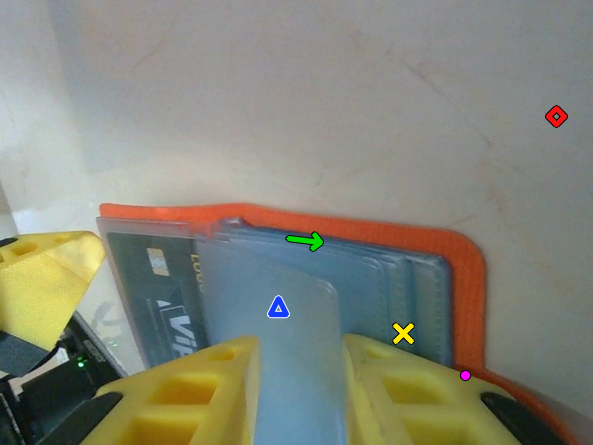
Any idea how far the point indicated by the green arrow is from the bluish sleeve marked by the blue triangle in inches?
1.1
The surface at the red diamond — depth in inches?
2.1
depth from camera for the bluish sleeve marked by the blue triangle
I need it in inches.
4.3
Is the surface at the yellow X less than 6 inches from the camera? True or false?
true
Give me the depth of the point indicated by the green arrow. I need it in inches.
3.7
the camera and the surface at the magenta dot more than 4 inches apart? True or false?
false
